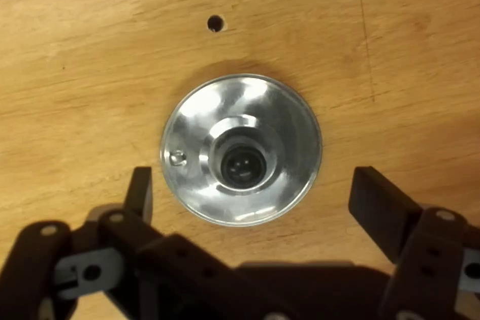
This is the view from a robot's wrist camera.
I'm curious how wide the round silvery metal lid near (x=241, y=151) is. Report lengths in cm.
About 9.5 centimeters
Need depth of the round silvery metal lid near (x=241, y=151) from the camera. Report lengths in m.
About 0.206 meters
